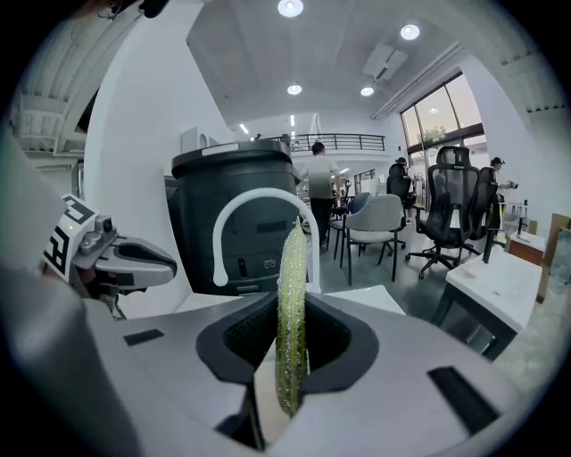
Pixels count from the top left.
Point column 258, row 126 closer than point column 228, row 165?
No
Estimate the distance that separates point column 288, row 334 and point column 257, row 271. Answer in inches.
19.6
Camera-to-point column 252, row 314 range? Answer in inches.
2.8
